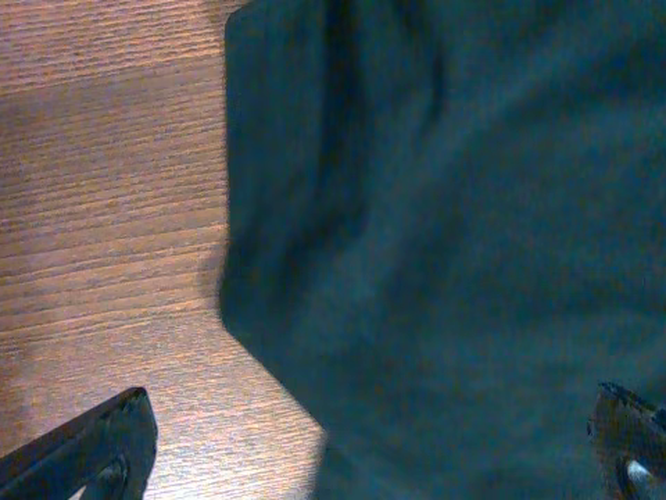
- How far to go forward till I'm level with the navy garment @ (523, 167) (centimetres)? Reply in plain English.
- Still 11.9 centimeters.
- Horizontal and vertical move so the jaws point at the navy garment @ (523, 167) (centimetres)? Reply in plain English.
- It needs 6.4 centimeters right and 1.9 centimeters up.
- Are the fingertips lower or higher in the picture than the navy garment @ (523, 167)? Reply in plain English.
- The fingertips are lower in the picture.
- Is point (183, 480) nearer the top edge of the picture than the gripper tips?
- No.
